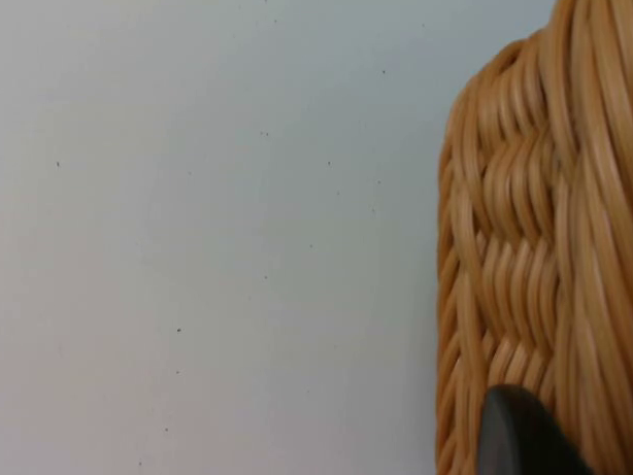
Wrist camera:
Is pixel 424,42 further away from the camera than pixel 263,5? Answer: Yes.
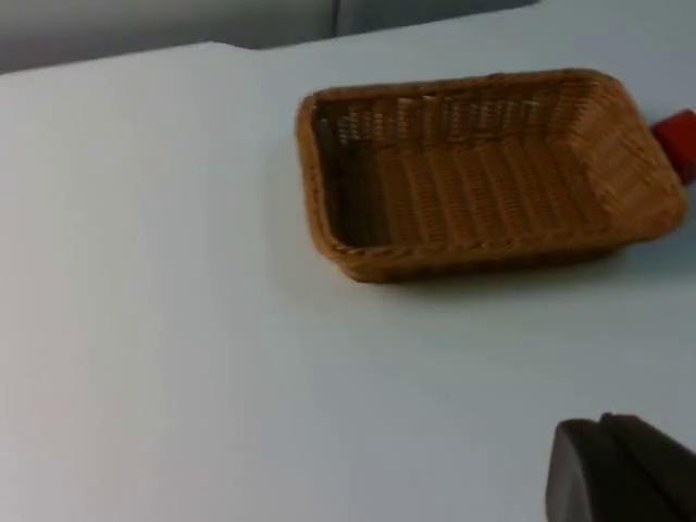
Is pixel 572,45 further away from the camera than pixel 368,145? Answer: Yes.
